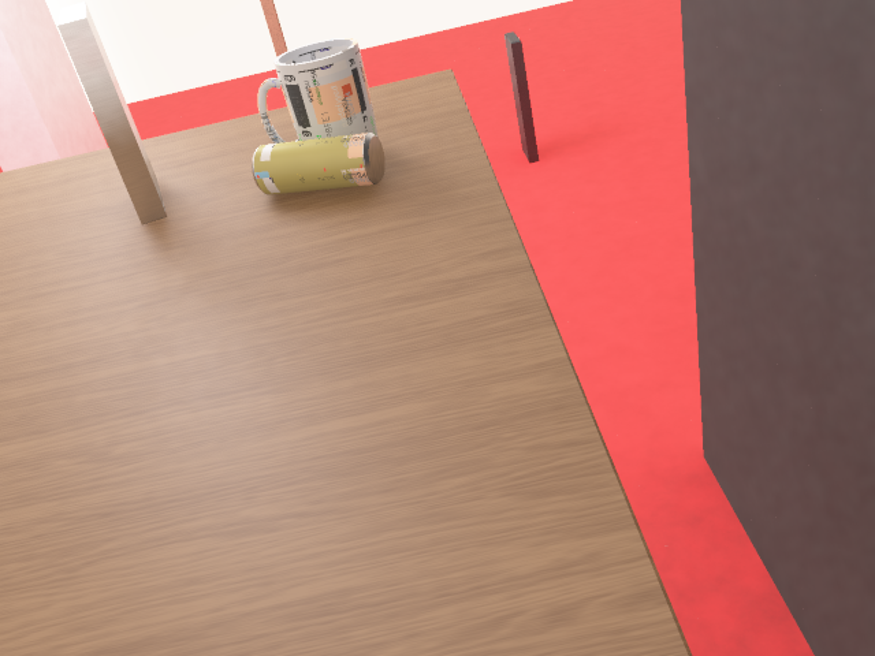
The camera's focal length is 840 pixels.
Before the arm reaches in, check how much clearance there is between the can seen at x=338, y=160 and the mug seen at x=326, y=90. ~0.008 meters
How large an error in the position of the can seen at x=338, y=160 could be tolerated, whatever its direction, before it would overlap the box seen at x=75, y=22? ~0.111 meters
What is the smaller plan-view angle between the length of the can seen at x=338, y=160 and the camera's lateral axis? ~14°
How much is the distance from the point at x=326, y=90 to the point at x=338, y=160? ~0.084 meters
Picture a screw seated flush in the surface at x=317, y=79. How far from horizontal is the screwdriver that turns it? ~0°
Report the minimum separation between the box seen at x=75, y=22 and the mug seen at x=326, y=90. ~0.132 meters
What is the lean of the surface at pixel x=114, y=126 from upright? ~0°
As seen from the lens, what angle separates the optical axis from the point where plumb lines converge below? ~59°
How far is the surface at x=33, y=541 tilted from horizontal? ~0°
